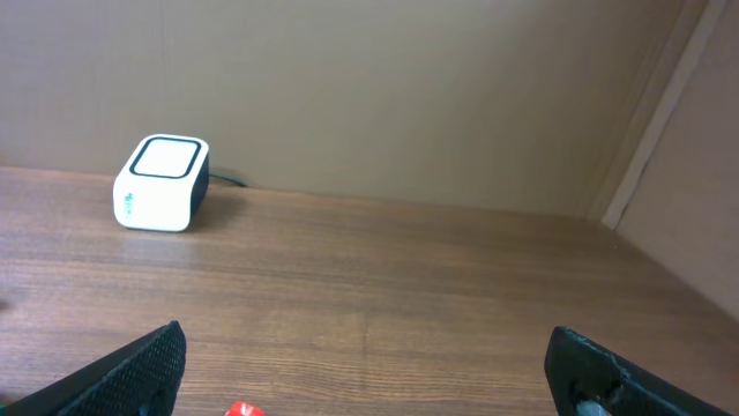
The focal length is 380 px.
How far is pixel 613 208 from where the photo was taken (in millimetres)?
685

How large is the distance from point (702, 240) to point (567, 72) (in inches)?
12.40

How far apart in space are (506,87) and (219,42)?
0.437 metres

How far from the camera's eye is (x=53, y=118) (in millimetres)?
550

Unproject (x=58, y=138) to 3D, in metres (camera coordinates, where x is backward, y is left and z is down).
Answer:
(-0.563, 0.467, -0.104)

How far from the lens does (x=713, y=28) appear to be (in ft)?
1.813

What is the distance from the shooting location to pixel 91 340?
30.8 cm

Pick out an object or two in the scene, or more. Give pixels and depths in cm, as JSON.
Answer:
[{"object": "cardboard wall", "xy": [381, 81], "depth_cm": 57.2}, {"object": "white scanner", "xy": [163, 186], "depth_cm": 45.1}]

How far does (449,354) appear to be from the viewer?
351 mm

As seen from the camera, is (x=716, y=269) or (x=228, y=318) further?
(x=716, y=269)

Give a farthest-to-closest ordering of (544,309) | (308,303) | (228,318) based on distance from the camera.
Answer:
(544,309) → (308,303) → (228,318)

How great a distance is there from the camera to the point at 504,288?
46.2 cm

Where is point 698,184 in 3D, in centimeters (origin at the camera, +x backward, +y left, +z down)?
(-54.7, -49.0, -3.3)

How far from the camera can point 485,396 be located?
0.313 metres

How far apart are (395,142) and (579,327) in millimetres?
366

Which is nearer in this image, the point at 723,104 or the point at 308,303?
the point at 308,303

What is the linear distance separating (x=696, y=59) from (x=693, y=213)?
0.779ft

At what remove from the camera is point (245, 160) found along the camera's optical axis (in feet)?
1.990
